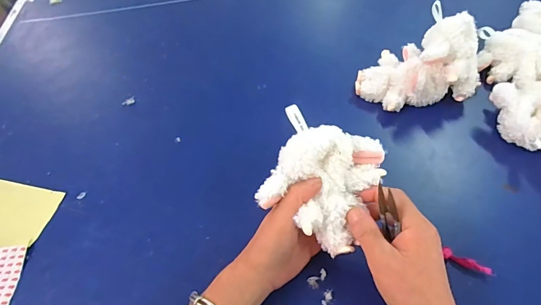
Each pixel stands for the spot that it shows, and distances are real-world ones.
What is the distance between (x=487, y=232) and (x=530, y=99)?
0.19 metres

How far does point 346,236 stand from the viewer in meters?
0.34

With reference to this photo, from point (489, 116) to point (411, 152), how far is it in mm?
134

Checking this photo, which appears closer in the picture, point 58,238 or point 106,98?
point 58,238

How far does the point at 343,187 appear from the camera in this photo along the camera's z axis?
35.1cm

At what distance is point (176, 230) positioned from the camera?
1.462 ft

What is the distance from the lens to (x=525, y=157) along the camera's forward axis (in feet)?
1.51

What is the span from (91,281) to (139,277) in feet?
0.18

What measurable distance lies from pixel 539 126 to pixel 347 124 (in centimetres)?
24.0

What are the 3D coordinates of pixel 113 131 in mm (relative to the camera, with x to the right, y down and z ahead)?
(-254, -34, 562)

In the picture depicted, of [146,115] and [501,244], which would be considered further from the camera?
[146,115]

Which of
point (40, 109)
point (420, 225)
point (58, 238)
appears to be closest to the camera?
point (420, 225)

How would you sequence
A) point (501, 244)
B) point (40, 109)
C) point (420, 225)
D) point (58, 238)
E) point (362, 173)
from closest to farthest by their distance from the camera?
point (420, 225) < point (362, 173) < point (501, 244) < point (58, 238) < point (40, 109)

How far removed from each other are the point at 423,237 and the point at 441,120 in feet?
0.90

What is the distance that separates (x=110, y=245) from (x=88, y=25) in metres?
0.51

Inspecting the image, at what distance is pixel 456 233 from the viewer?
415 mm

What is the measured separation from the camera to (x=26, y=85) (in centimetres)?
63.2

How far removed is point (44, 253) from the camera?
1.420 feet

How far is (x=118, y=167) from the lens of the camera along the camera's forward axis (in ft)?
1.70

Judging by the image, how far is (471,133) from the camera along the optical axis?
1.642ft

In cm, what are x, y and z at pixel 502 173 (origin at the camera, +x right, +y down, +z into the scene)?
(30.1, 2.7, 45.2)

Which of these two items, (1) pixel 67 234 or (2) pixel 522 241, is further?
(1) pixel 67 234

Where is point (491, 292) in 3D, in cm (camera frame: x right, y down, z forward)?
(23.5, 14.8, 36.9)
